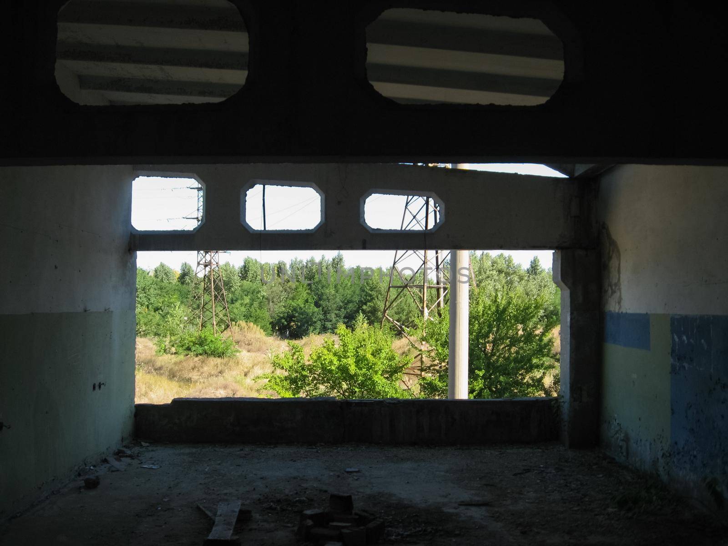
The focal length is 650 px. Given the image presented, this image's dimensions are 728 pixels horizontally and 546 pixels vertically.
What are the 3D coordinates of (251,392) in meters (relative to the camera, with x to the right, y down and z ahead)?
(-4.72, 5.02, 27.20)

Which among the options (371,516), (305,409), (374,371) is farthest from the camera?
(374,371)

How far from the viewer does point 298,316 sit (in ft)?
122

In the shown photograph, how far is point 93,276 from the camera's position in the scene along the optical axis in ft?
24.8

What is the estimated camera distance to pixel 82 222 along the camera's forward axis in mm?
7273

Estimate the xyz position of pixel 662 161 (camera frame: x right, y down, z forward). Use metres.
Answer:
(1.45, -0.54, 3.16)

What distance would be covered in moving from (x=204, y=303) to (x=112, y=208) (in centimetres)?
2896

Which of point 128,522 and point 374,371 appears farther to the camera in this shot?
point 374,371

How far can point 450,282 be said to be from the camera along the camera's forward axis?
1669 cm

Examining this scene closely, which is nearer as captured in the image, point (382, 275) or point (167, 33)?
point (167, 33)

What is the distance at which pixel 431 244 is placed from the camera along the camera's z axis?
27.6 feet

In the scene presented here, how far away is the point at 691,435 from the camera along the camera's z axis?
5965mm

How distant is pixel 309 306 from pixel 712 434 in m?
32.1

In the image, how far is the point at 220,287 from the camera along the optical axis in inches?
1421

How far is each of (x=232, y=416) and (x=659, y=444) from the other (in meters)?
5.28

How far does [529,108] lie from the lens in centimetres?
312

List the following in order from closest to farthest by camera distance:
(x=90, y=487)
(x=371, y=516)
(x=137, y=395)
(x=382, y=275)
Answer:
(x=371, y=516)
(x=90, y=487)
(x=137, y=395)
(x=382, y=275)

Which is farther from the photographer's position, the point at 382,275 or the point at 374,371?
the point at 382,275

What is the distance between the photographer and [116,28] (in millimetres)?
6219

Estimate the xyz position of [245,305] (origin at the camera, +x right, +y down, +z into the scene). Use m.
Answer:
(-6.88, 1.89, 37.69)

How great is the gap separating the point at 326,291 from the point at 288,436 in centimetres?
2898

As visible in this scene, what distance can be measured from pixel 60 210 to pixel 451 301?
11642 millimetres

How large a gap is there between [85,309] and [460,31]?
5007mm
